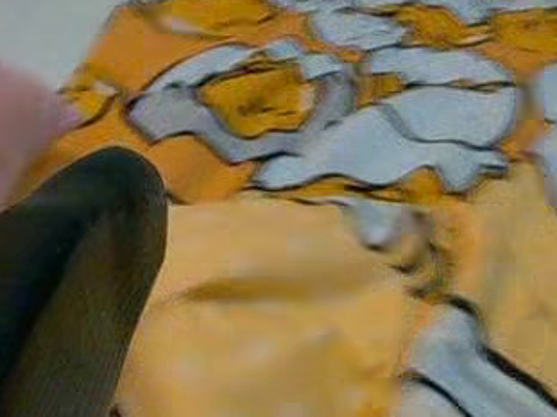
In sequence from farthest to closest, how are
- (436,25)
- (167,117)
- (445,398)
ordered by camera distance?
(436,25) → (167,117) → (445,398)

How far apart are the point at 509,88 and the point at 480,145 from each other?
0.116 metres

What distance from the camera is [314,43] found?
65.8 centimetres

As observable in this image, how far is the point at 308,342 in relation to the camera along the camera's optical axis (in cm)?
29.1

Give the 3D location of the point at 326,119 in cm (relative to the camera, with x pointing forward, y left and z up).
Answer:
(53.4, -3.5, 6.6)

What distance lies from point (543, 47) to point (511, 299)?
45.5 cm

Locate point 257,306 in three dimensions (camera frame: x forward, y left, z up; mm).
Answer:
(298, 8, -38)

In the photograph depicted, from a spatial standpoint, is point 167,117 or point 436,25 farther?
point 436,25

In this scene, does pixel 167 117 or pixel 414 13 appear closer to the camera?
pixel 167 117

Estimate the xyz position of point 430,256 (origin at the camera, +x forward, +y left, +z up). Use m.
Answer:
(0.332, -0.069, -0.022)

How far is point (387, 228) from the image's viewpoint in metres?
0.346

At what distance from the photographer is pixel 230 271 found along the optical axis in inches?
11.91

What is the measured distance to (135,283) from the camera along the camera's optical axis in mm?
97

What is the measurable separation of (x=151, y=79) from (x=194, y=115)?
0.253 feet

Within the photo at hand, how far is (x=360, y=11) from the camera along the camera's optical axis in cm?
74.6

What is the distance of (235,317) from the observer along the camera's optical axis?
0.960ft

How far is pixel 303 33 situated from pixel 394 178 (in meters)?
0.271

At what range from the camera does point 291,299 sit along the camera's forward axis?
30.3cm

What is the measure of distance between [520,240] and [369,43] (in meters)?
0.317

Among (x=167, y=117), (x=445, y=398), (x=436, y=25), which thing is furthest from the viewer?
(x=436, y=25)

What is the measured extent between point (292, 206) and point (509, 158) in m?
0.211

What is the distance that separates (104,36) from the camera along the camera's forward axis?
0.658m

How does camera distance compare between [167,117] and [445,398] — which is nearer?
[445,398]
